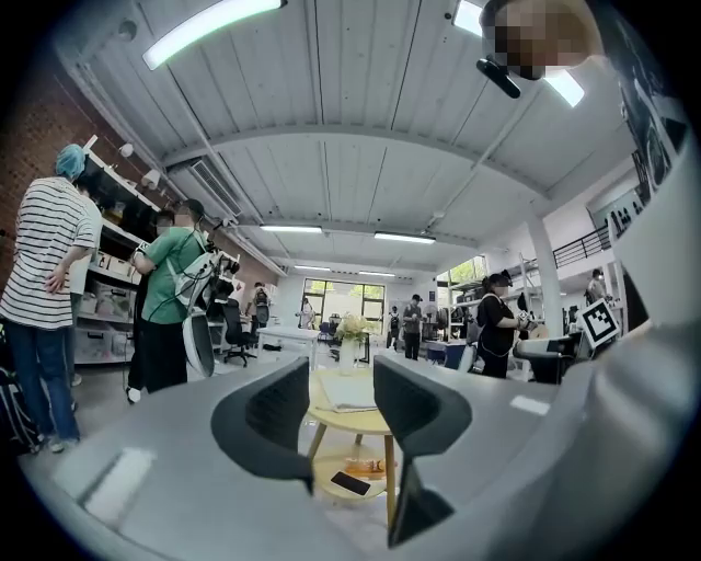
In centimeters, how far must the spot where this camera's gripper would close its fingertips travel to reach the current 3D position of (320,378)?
66.9

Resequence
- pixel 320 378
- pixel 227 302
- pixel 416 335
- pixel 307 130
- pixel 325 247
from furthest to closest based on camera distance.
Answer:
pixel 325 247, pixel 416 335, pixel 227 302, pixel 307 130, pixel 320 378

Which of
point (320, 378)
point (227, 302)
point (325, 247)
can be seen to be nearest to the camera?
point (320, 378)

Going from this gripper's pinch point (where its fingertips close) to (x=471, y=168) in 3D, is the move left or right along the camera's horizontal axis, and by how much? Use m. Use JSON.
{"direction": "right", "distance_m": 1.495}

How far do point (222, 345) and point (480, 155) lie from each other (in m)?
5.095

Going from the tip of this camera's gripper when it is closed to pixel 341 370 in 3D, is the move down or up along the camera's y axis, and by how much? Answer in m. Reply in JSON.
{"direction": "down", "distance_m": 0.430}

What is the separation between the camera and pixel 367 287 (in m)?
4.986

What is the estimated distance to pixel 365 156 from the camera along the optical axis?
1815 millimetres

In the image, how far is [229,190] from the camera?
2310mm

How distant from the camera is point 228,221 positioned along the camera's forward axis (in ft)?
9.076

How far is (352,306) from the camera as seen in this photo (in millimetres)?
4841

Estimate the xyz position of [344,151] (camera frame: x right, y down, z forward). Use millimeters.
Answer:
(-16, -1556, 1774)

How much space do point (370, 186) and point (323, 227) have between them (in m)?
1.320

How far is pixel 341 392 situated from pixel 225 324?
3.220 m

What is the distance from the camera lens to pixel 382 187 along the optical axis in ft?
7.641

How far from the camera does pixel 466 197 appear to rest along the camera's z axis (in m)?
2.190

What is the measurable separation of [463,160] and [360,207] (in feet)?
5.926

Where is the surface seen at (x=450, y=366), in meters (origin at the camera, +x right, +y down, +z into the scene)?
(1.667, 1.438, 2.173)

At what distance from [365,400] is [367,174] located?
2.487 metres

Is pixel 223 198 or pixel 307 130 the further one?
pixel 223 198

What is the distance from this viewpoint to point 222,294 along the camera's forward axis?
2.676 meters

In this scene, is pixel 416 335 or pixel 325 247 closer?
pixel 416 335

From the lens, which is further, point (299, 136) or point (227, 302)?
point (227, 302)

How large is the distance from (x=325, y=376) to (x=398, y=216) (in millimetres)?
3018

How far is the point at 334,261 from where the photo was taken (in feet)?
15.569

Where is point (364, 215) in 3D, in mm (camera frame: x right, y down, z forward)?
(356, -1184, 3077)

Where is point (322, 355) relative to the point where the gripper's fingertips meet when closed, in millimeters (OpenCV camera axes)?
(-610, 2006, 3901)
